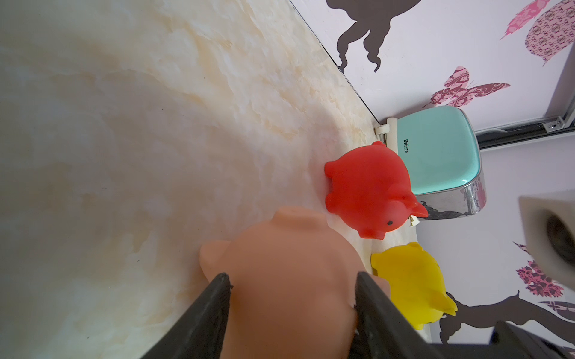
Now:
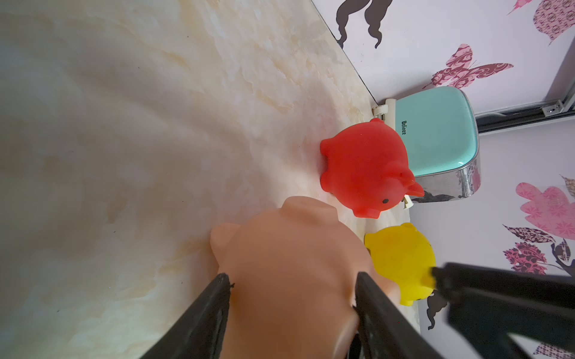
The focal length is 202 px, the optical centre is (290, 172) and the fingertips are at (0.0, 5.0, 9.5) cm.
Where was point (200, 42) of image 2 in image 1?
[214, 82]
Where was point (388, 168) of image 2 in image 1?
[390, 190]
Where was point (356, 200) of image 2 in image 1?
[361, 221]
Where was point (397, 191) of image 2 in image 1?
[401, 212]
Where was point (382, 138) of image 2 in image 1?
[384, 161]
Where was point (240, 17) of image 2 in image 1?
[249, 56]
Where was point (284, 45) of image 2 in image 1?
[289, 76]
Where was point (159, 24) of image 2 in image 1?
[180, 70]
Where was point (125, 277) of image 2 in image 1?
[146, 304]
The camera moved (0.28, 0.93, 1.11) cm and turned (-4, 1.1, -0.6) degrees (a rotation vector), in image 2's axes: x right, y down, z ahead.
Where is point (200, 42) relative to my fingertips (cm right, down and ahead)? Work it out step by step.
In image 1: (214, 82)
Lens distortion: small, but non-square pixels can throw off triangulation
Depth: about 16.2 cm
Right of the camera: about -7.2 cm
Down from the camera: about -9.8 cm
From the fingertips = (right, down, depth) - fingertips = (-7.2, -9.8, 16.2) - (0.0, 5.0, 9.5) = (-7.2, -14.8, 6.7) cm
Between the fingers? no
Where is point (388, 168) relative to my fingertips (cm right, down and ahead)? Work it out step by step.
In image 1: (390, 190)
Lens distortion: small
With the camera's turn undone = (390, 190) rotated by (4, -1.1, 0.6) degrees = (385, 177)
Disparity in y = 177 - 168 = 9 px, too small to triangulate
Depth: about 22.4 cm
Right of the camera = (x - centre x) * depth / focal length = (388 - 290) * 22.4 / 202 = 10.9 cm
Down from the camera = (y - centre y) * depth / focal length = (168 - 172) * 22.4 / 202 = -0.4 cm
From the fingertips = (right, down, depth) - fingertips = (10.9, -0.4, 22.4) - (0.0, 5.0, 9.5) = (10.9, -5.4, 12.9) cm
Between the fingers? no
